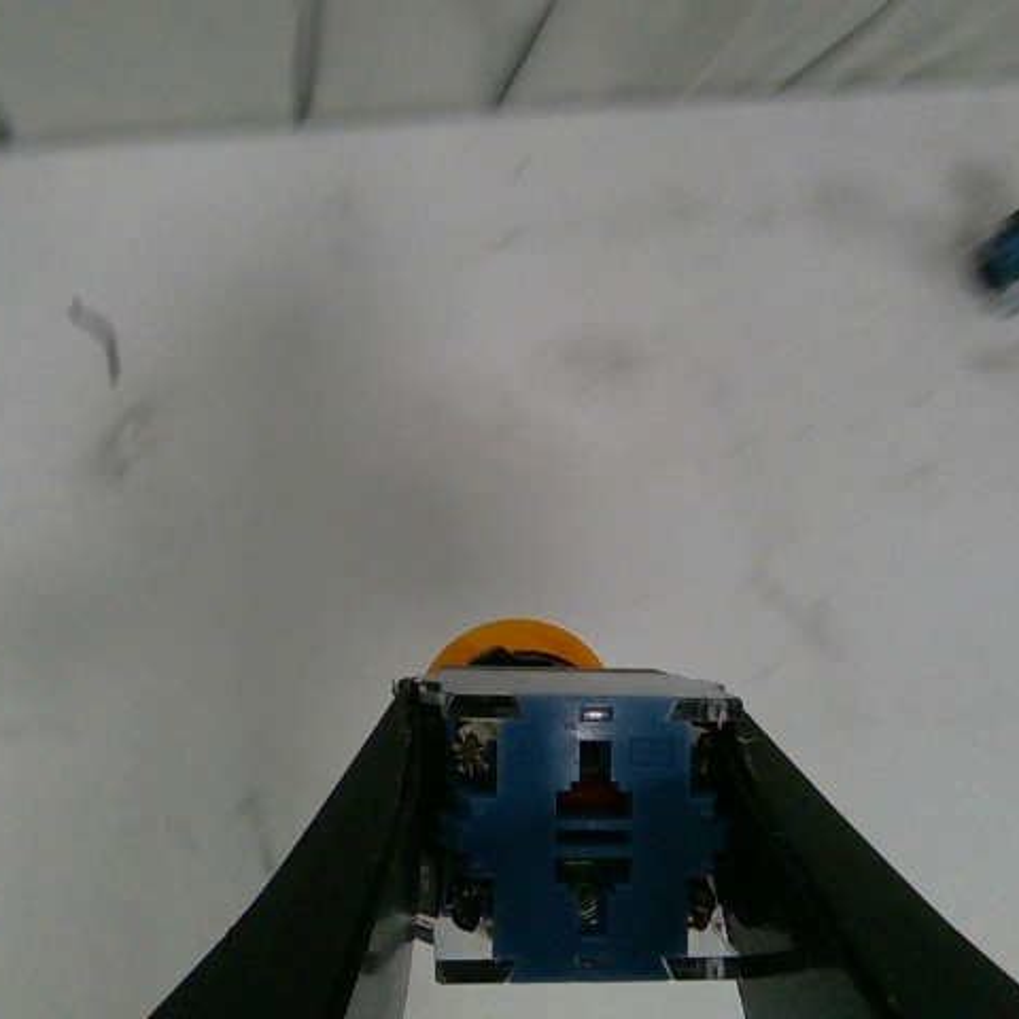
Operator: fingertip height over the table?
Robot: The tips are 17.0 cm up.
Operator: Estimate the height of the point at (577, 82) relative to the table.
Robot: It's 2.0 cm up.
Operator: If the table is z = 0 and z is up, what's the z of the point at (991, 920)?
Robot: It's 0.0 cm up.
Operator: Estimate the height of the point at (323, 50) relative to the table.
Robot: It's 4.5 cm up.
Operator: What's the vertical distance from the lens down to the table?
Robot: It's 27.0 cm up.
